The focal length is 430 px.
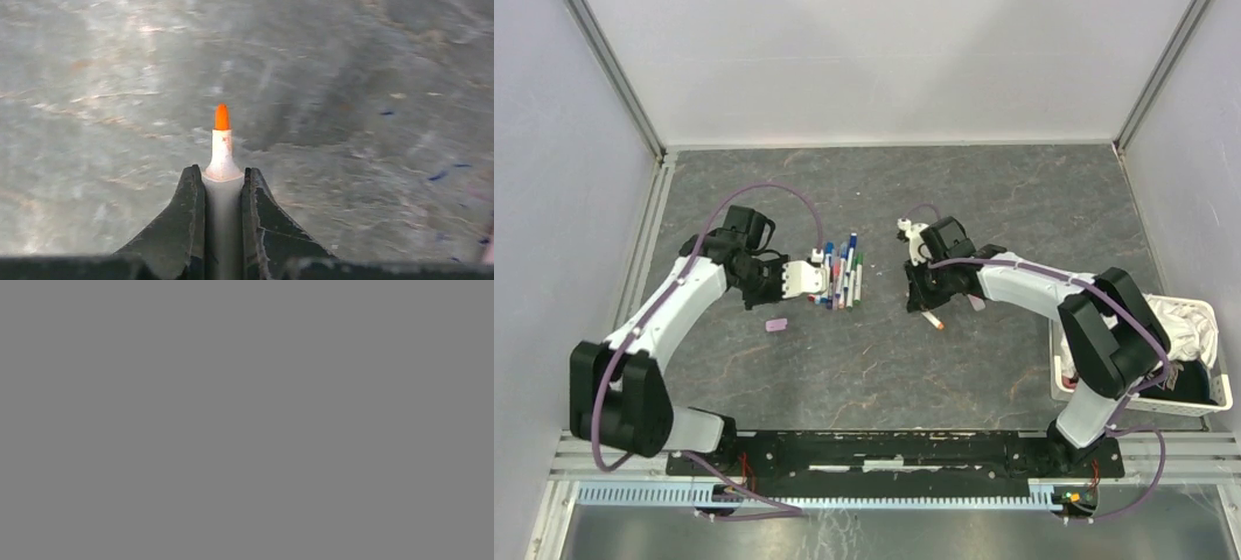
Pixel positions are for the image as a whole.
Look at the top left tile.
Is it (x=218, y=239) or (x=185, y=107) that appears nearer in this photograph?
(x=218, y=239)

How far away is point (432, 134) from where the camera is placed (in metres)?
0.160

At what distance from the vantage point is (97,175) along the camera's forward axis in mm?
184

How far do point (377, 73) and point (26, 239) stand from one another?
0.562 feet

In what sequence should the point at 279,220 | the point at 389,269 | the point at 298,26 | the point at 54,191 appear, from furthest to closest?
the point at 54,191, the point at 298,26, the point at 279,220, the point at 389,269

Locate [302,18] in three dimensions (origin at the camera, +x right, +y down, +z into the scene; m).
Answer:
(0.019, -0.043, 0.152)

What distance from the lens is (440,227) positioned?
0.172 m

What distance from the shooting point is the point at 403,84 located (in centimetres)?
15.6

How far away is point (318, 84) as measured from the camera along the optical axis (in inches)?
6.27

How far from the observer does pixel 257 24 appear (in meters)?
0.155

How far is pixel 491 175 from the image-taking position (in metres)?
0.163

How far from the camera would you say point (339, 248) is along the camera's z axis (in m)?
0.181

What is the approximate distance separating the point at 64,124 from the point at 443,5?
0.150m

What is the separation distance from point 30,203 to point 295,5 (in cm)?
14.4

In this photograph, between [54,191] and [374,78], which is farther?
[54,191]

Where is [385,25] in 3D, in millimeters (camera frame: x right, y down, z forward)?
(48, -40, 150)

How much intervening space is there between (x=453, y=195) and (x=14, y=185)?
0.184 m

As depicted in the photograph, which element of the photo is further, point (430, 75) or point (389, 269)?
point (430, 75)

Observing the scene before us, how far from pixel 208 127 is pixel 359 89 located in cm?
5.8

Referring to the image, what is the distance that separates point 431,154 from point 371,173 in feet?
0.075

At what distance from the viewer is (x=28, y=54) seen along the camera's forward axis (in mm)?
169

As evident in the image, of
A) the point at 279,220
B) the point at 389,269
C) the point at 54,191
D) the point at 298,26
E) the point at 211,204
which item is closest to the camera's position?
the point at 389,269

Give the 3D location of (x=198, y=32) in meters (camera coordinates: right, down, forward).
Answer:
(-0.018, -0.040, 0.158)
